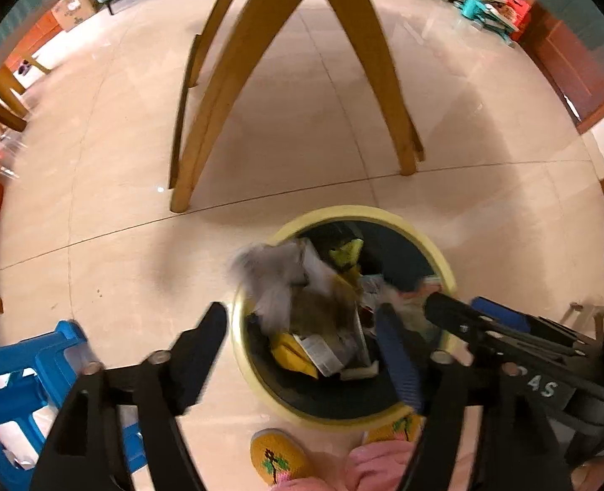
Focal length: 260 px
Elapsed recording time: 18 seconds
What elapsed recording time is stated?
The stated elapsed recording time is 18 seconds.
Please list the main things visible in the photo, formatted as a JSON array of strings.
["round bin with a pale yellow rim", "assorted rubbish", "wooden furniture legs", "tiled floor", "blue plastic stool", "yellow slippers", "pink trousers", "black gripper"]
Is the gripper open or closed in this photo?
It is open.
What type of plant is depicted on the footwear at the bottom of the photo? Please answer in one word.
Tree
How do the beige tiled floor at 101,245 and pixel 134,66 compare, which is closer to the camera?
The beige tiled floor at 101,245
